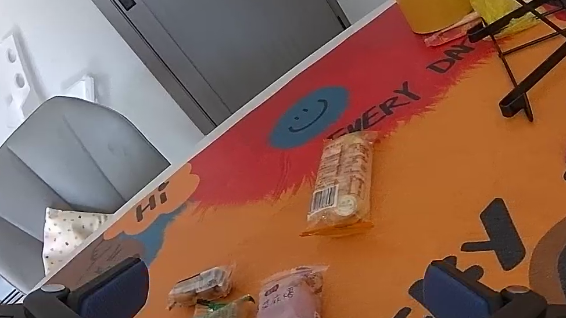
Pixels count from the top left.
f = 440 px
### Edge to edge, how wide is the object at column 344, row 185?
about 1.6 inches

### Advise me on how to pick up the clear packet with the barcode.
Grip it gently by its sides.

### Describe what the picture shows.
A gripper is held over a brightly painted orange and red tabletop with several wrapped packets on it, beside a grey chair.

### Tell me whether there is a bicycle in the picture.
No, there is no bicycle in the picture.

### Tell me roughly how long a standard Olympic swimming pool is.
A standard Olympic swimming pool is 50 metres long.

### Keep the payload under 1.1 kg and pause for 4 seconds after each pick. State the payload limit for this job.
1.1 kg

